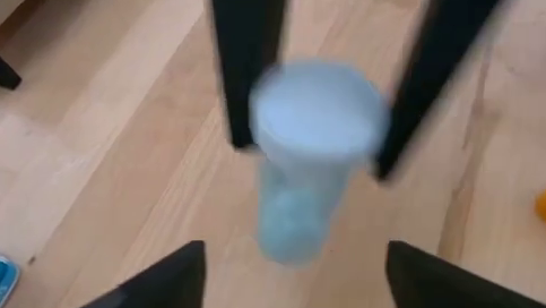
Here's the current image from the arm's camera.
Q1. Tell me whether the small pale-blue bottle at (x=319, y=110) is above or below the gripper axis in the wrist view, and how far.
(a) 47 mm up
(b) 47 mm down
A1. (a) 47 mm up

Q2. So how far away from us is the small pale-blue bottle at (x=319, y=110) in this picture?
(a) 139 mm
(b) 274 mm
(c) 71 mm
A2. (c) 71 mm

